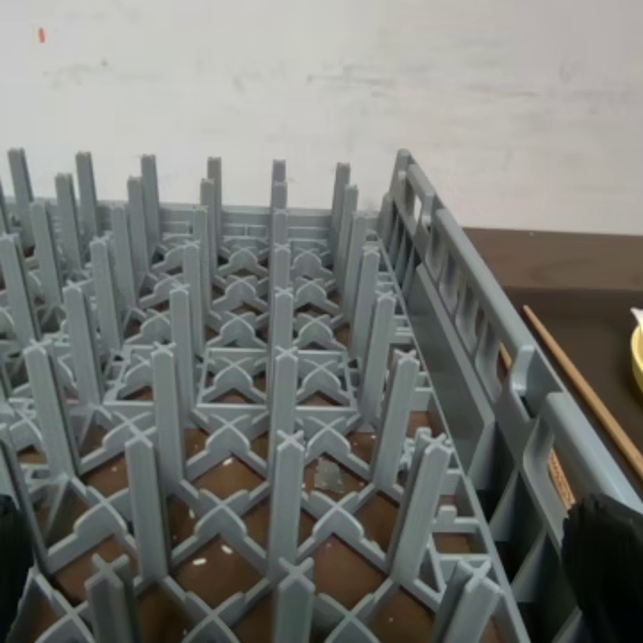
The straight-line distance between the gripper tips and the dish rack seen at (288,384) is 16.3 centimetres.
